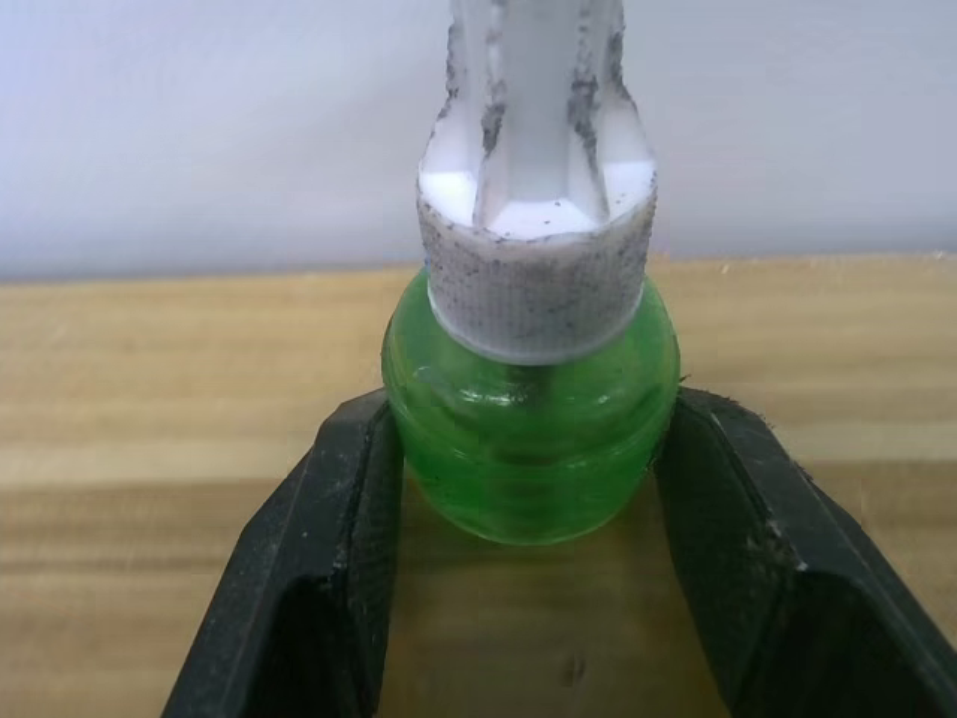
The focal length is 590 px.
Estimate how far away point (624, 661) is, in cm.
8.2
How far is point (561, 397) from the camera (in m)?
0.07
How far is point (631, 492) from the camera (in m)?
0.08
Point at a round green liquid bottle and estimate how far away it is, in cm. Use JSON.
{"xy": [527, 455], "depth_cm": 7.0}
